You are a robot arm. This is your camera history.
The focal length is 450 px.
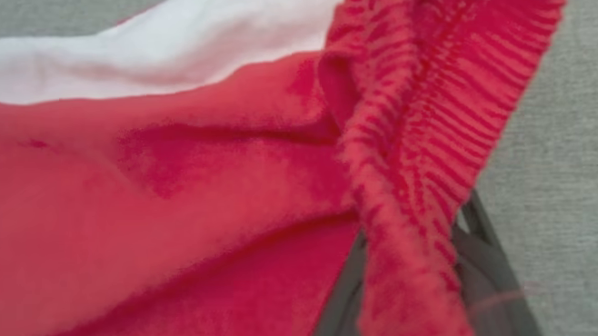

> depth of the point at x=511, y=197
Approx. 0.119 meters
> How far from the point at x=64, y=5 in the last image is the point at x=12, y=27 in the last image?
Approx. 0.023 meters
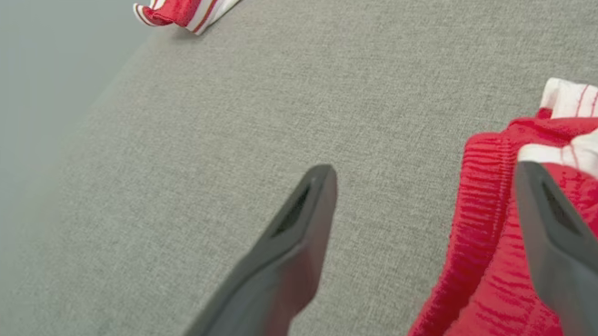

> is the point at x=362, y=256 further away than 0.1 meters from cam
Yep
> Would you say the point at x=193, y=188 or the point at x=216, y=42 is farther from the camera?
The point at x=216, y=42
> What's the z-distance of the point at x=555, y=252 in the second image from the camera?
Approx. 0.073 meters
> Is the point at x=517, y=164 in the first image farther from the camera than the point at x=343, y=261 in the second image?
Nope
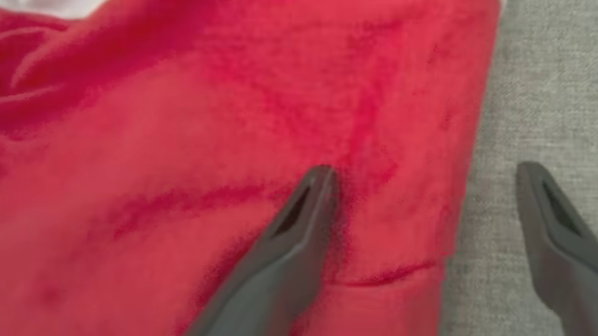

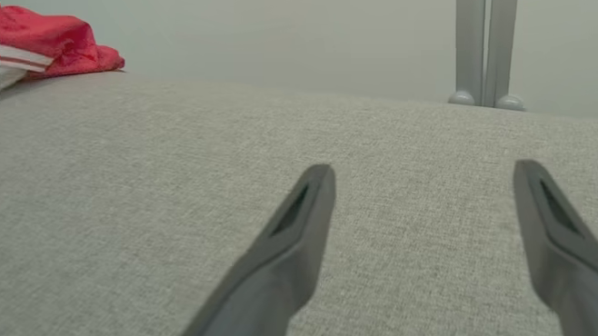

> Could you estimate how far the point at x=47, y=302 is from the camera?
Approx. 0.208 meters
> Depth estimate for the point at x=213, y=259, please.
Approx. 0.208 meters
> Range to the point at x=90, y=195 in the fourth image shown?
Approx. 0.271 meters
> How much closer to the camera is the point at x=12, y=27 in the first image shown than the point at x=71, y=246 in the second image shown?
0.161 meters
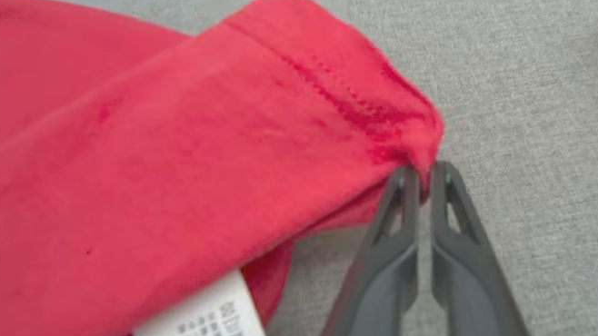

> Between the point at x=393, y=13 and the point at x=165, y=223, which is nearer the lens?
The point at x=165, y=223
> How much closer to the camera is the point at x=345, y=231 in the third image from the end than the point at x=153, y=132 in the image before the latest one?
0.226 meters
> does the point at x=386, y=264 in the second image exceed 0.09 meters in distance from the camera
Yep
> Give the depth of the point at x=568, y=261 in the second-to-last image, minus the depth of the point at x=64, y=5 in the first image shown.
-0.133 meters
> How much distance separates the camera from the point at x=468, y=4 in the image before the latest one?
Approx. 0.529 meters
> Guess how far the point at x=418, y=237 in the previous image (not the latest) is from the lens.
Approx. 0.194 meters
